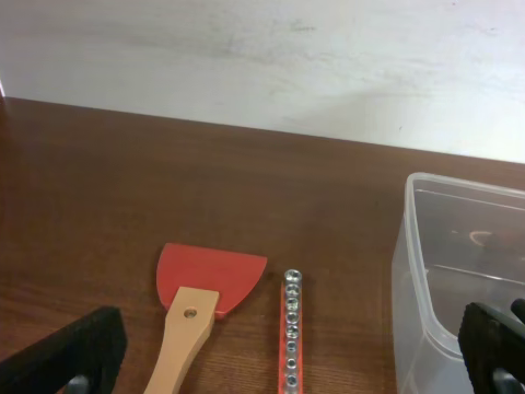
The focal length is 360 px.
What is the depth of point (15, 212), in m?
0.371
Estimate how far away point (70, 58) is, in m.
0.584
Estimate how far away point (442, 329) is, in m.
0.186
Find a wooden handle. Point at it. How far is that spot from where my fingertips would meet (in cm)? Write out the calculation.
Where the fingertips would meet: pixel (291, 323), depth ≈ 9.5 cm
Wooden handle: pixel (190, 312), depth ≈ 27.5 cm
Forward = object depth - fingertip depth = 27.5 - 9.5 = 18.0 cm
Right of the fingertips ≈ -8.0 cm
Down from the fingertips ≈ 5.5 cm
Distance = √(forward² + right² + down²) = √(18.0² + (-8.0)² + 5.5²) = 20.5 cm
